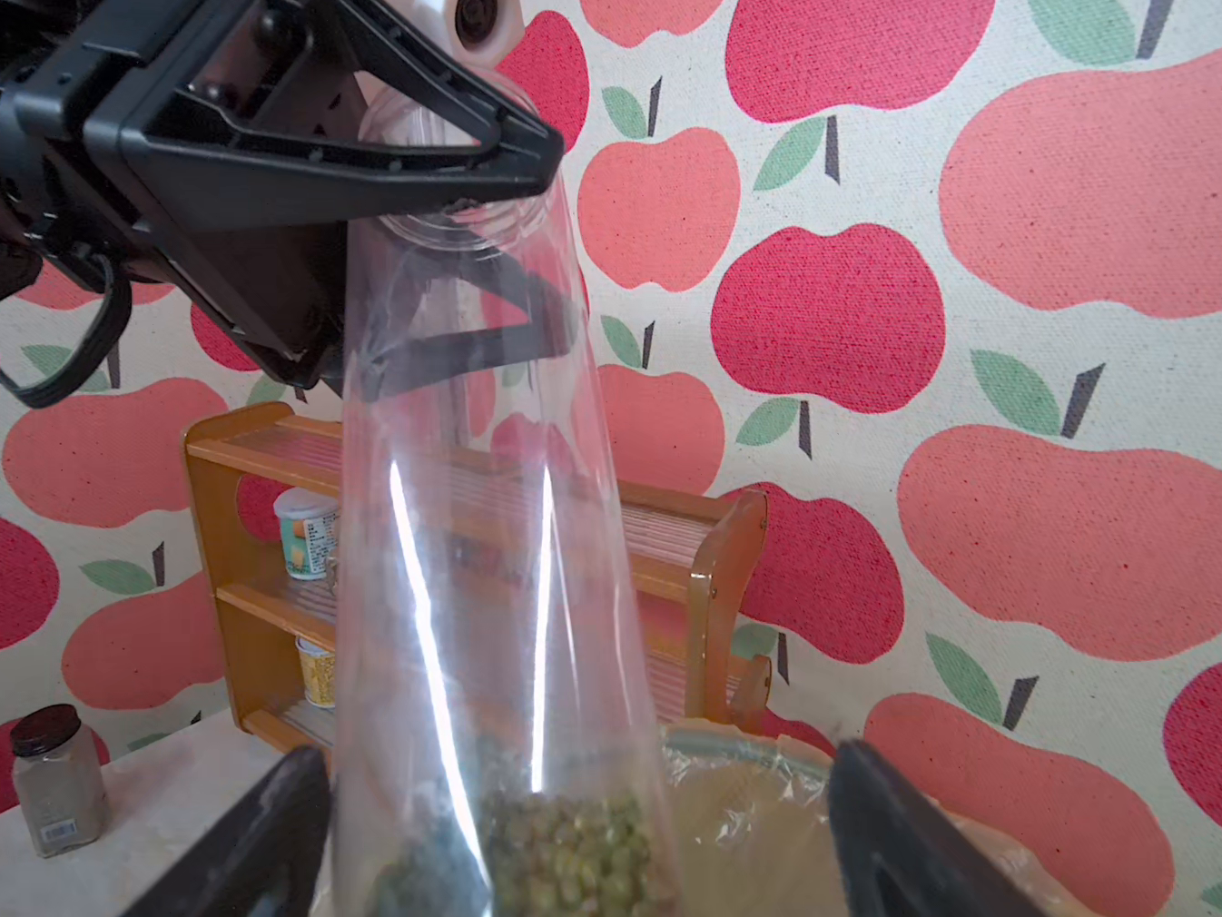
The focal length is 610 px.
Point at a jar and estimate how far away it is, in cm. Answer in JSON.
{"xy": [55, 772], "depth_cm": 49.1}
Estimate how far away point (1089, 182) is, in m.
0.367
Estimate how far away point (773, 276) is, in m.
0.508
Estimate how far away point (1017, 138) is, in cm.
38.6
